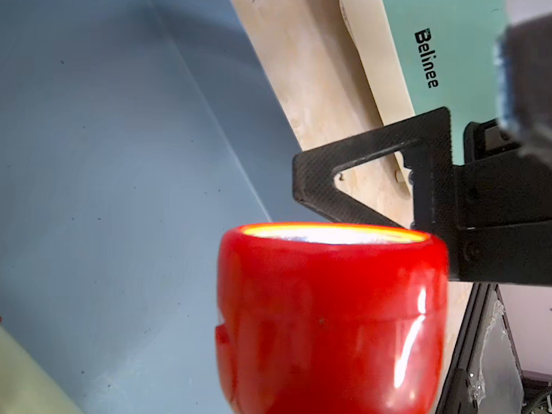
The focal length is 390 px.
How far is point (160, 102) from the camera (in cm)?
19.1
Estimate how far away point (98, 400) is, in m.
0.16
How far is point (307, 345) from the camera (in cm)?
6.4
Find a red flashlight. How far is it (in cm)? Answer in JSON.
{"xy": [330, 295], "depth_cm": 6.4}
